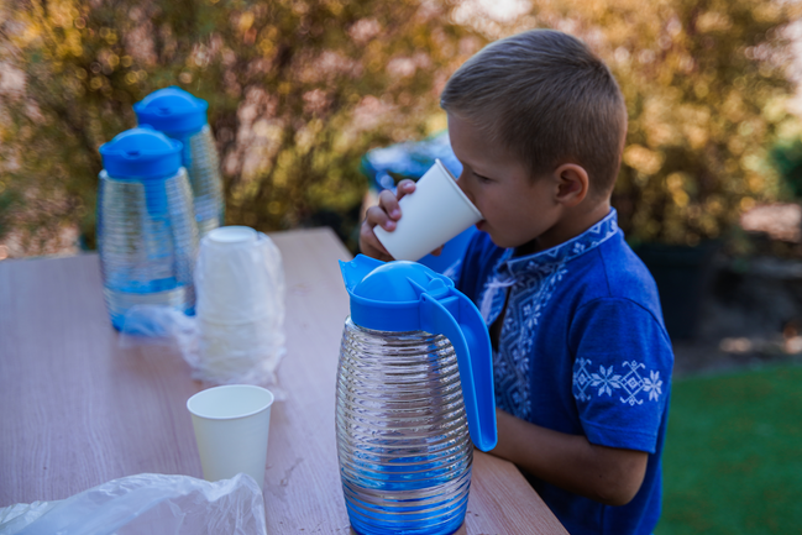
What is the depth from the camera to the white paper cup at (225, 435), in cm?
89.2
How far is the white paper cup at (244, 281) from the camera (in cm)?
117.5
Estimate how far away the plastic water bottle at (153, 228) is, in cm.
133.7
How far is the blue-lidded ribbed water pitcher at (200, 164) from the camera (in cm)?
155.0
